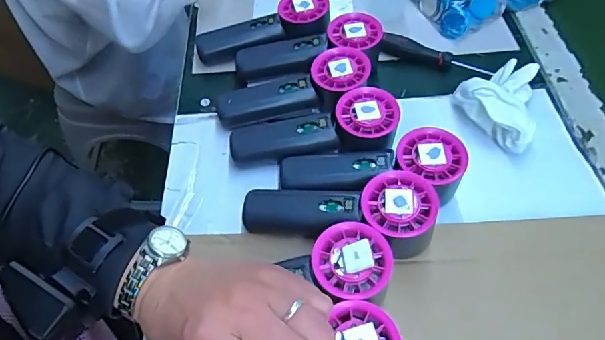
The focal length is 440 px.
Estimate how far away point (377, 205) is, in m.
0.338
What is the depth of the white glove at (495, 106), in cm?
44.1
